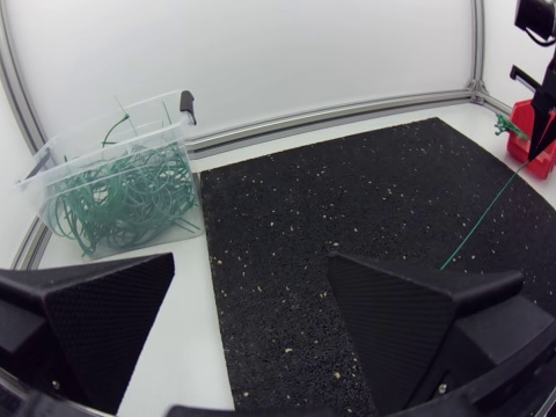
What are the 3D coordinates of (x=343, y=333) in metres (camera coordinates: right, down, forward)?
(0.066, 0.122, 0.233)

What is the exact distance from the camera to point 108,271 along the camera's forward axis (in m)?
0.06

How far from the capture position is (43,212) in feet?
0.85

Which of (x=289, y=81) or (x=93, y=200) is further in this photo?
(x=289, y=81)

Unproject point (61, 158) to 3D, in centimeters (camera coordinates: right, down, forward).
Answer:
(-38.8, -8.5, 35.0)

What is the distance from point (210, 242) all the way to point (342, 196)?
0.663 feet

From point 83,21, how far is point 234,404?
0.66 m

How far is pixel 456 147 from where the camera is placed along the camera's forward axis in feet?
1.51

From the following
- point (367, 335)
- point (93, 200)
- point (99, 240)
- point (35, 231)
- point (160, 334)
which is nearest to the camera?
point (367, 335)

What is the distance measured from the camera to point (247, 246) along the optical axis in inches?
13.06

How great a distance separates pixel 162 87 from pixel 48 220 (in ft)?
1.16

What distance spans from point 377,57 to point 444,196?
0.42m

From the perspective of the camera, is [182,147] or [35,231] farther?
[35,231]

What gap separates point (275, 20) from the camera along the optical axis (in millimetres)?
449

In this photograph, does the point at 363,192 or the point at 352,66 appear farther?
the point at 352,66

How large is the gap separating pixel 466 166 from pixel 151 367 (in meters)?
0.58

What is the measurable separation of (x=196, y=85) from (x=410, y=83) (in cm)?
60.0

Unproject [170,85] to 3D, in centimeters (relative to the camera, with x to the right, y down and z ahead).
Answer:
(-22.0, -25.7, 47.2)

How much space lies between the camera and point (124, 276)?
67mm

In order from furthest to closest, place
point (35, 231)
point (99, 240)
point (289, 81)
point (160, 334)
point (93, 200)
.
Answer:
point (289, 81) > point (35, 231) > point (99, 240) > point (93, 200) > point (160, 334)

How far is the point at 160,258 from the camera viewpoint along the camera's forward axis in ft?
0.30

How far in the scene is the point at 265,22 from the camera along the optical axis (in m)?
0.45

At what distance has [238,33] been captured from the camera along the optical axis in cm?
44.7
